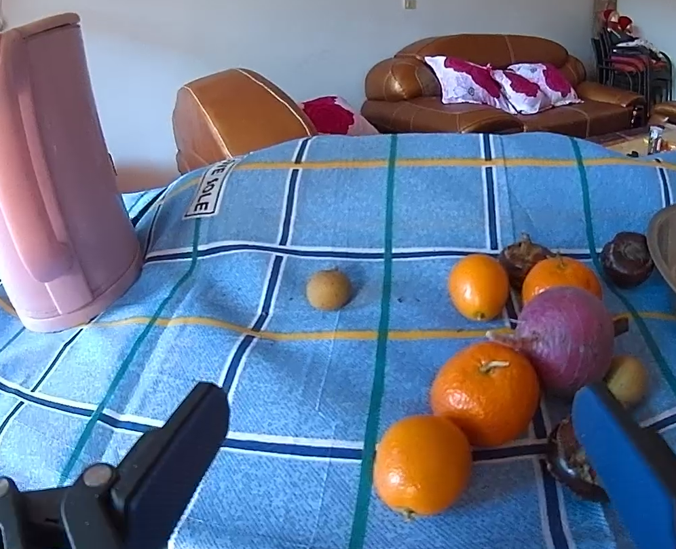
please estimate depth for the small brown fruit at <328, 288>
[metres] Answer in JSON.
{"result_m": 0.256}

Please report the distance between the lens and the blue checked tablecloth at <276, 483>. [metres] Answer in JSON.
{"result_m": 0.165}

The small brown fruit at <328, 288> from the purple round fruit at <568, 338>, distance, in metres? Answer in JSON.
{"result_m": 0.145}

